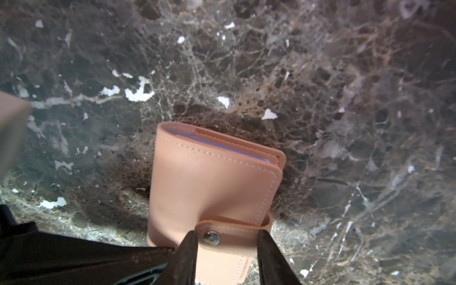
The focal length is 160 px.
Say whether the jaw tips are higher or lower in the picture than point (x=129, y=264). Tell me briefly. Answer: The jaw tips are higher in the picture.
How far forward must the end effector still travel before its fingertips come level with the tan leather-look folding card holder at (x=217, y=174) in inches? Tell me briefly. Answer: Roughly 0.3 in ahead of the tips.
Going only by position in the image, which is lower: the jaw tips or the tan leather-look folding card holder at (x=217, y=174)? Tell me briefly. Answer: In the image, the jaw tips appear lower than the tan leather-look folding card holder at (x=217, y=174).
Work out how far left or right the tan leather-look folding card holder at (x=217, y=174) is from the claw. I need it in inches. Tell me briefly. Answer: My estimate is 0.2 in to the left.
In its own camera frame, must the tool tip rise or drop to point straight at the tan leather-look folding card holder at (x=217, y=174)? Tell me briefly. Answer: Up, as the camera sees it.
